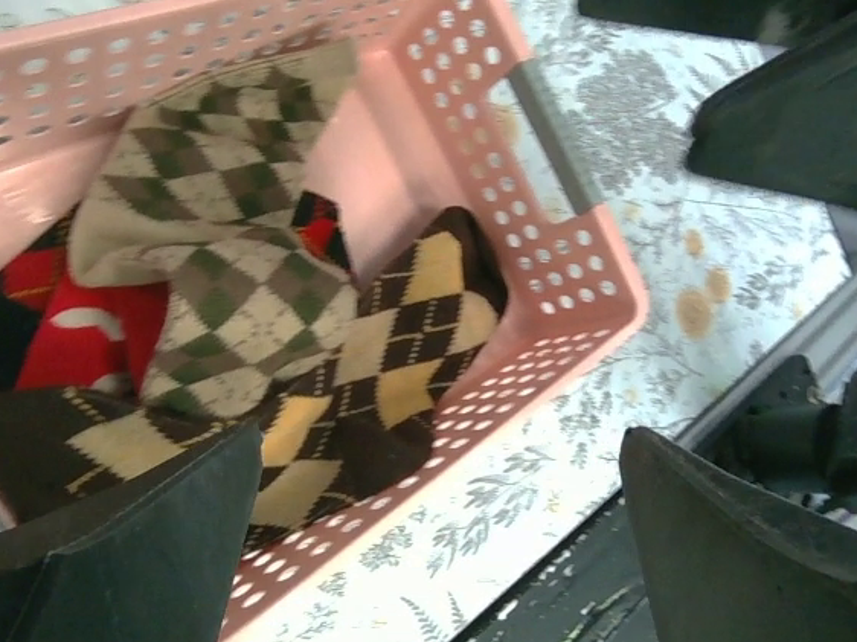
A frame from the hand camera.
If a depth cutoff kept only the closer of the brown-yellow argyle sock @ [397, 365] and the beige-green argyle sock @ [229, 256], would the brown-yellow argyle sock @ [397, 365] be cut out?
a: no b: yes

b

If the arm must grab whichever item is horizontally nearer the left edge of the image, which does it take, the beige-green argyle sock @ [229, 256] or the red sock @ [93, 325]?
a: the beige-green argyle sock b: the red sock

b

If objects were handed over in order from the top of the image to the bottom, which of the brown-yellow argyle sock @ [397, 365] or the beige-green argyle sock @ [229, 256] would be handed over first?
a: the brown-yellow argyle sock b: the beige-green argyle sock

b

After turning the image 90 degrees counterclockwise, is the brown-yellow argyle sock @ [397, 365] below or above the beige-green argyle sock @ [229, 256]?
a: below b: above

b

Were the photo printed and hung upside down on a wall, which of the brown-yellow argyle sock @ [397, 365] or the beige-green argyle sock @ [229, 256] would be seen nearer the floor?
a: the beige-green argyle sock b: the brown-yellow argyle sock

a

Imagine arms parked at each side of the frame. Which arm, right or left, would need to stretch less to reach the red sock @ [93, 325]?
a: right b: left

b

